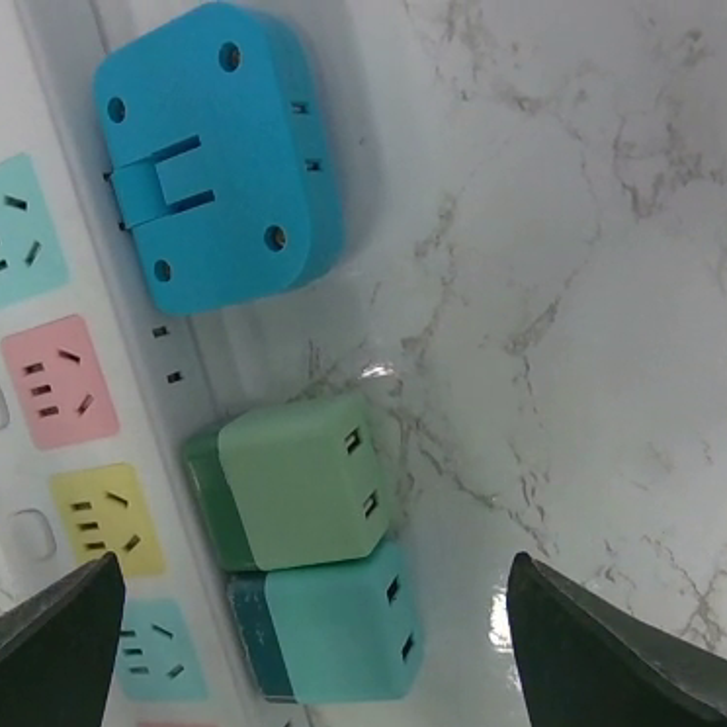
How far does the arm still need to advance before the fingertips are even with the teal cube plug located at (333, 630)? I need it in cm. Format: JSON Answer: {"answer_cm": 2}
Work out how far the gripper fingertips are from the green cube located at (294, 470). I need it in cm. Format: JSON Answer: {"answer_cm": 5}
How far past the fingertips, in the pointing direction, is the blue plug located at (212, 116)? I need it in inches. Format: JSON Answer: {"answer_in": 4}
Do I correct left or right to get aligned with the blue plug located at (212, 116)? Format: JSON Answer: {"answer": "left"}
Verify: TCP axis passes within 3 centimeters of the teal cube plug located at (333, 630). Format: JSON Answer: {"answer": false}
